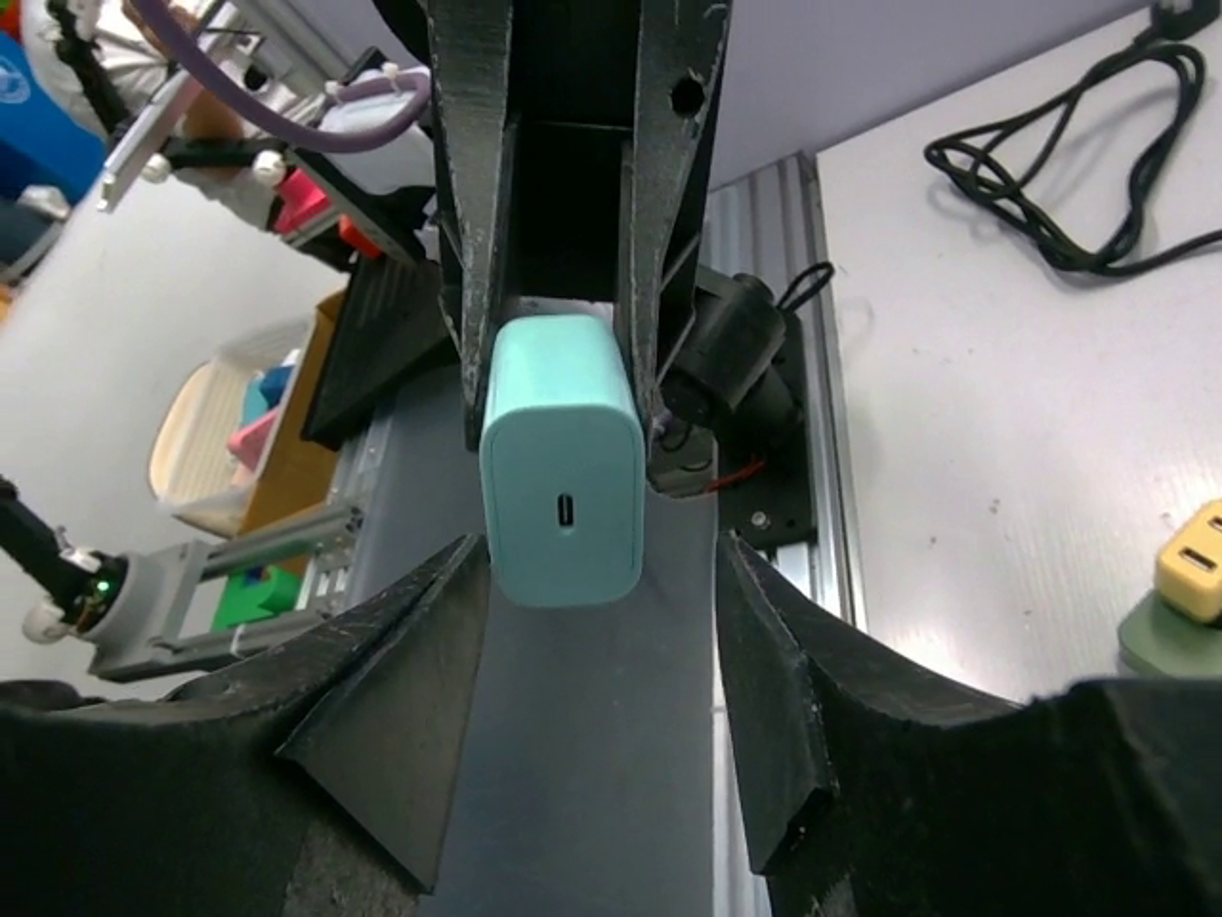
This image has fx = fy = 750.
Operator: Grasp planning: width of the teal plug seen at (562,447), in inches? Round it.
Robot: 1 in
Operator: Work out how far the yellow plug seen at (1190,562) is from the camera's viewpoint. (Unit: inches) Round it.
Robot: 12 in
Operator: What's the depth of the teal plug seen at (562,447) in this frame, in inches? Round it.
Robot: 5 in
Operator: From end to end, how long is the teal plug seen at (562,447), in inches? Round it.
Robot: 2 in
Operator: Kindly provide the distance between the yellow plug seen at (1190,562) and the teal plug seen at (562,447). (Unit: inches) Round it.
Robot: 12 in
